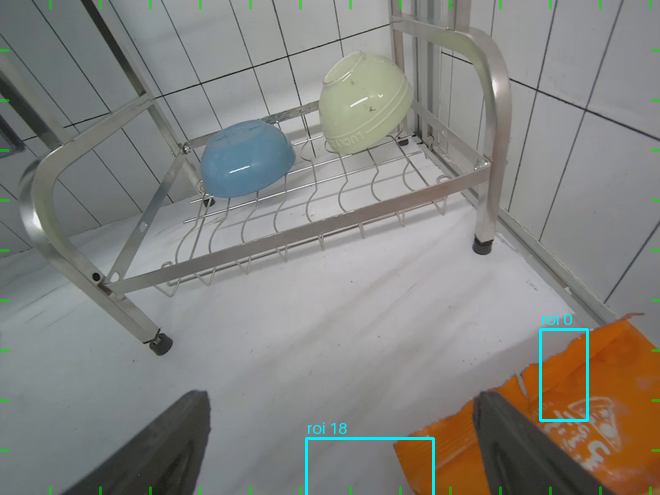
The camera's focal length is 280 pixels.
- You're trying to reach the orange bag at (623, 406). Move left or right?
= right
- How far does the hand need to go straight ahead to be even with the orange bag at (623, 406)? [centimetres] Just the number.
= 3.0
